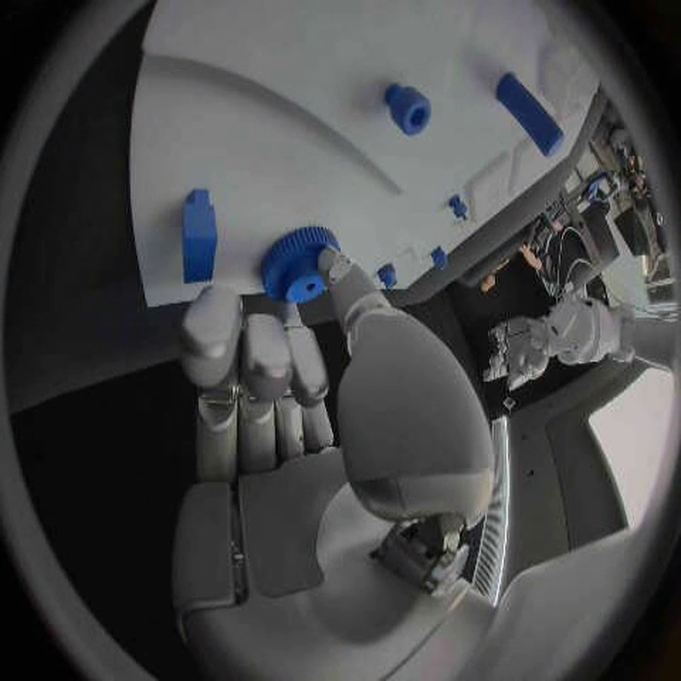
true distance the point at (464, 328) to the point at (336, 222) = 296.1 cm
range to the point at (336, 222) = 12.2 cm
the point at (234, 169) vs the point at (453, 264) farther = The point at (453, 264)
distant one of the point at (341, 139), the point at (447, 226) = The point at (447, 226)
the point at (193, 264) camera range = 6.0 cm
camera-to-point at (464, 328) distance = 241.1 cm
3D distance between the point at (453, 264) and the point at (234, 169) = 50.4 cm
